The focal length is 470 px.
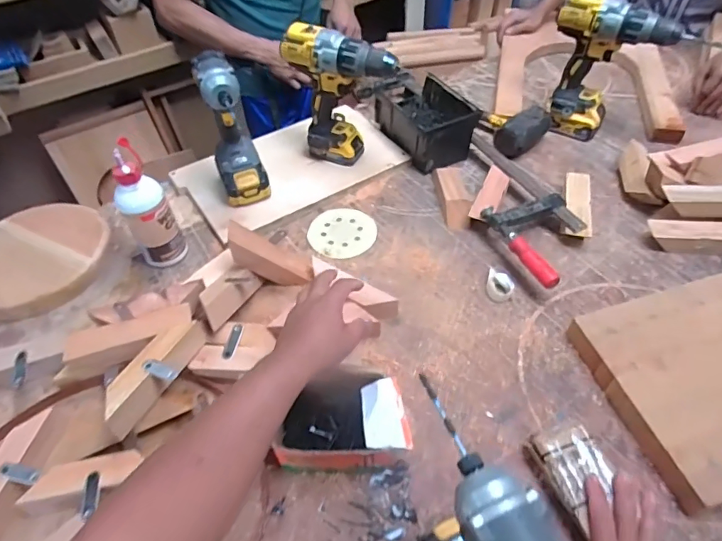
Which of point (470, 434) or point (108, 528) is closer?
point (108, 528)

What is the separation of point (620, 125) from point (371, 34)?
1278 mm

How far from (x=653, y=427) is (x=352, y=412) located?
0.358 m

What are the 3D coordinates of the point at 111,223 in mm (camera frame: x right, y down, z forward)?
(-455, -86, 861)

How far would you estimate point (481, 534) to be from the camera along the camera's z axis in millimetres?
320

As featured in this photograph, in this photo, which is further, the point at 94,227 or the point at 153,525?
the point at 94,227

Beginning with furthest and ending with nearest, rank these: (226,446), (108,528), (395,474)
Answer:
1. (395,474)
2. (226,446)
3. (108,528)

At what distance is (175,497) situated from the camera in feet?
1.123

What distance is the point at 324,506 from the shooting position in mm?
554

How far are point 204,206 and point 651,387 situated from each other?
75.7 cm

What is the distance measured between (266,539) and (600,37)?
959 millimetres

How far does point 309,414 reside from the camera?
59.9cm

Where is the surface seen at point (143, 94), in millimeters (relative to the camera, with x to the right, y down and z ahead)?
(-801, -649, 1737)

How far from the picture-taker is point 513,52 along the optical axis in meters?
1.191

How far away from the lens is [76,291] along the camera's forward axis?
0.759 metres

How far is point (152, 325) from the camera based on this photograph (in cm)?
62.8

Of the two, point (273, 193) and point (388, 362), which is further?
point (273, 193)

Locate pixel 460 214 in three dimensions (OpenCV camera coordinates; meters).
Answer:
(0.175, -0.100, 0.833)

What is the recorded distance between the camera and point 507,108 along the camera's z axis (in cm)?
103.0

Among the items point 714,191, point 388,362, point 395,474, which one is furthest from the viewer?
point 714,191

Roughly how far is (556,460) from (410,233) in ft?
1.400

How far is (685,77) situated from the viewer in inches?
44.79

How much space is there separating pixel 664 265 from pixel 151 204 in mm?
819
